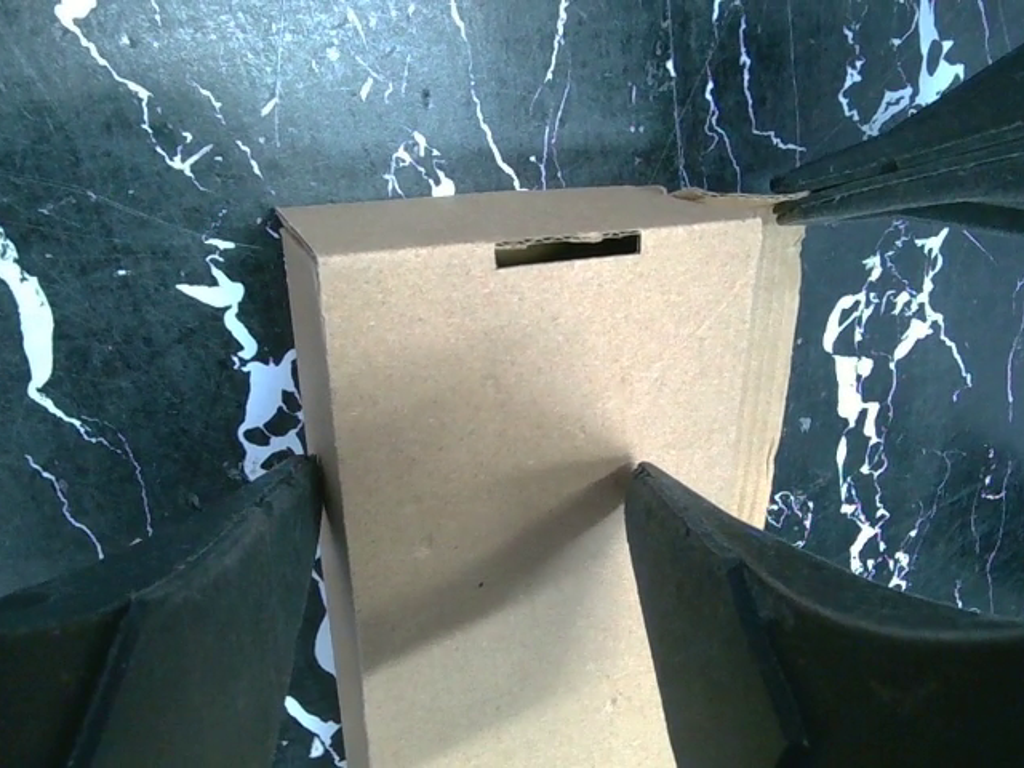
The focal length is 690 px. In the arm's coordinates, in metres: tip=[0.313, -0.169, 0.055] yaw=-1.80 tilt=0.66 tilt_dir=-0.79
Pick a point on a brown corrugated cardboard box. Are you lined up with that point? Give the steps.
Brown corrugated cardboard box: pixel (543, 332)
Where the gripper would land if lowered vertically: (470, 472)
Offset right in the picture: about 0.008 m
Offset up in the picture: about 0.035 m
Picture right, in the arm's axes = (cos(yaw), sin(yaw)) = (cos(-1.80), sin(-1.80)) = (-0.227, -0.974)
Picture up, in the arm's axes = (-sin(yaw), cos(yaw)) = (0.974, -0.227)
Move = offset right * picture right + offset up * picture up = 0.008 * (-0.227, -0.974) + 0.035 * (0.974, -0.227) = (0.032, -0.016) m
Target = tip + move = (0.313, -0.169) + (0.032, -0.016) = (0.345, -0.185) m
Length of the move = sqrt(0.032^2 + (-0.016)^2) = 0.036 m
Lined up (within 0.02 m)? 0.036 >= 0.02, so no
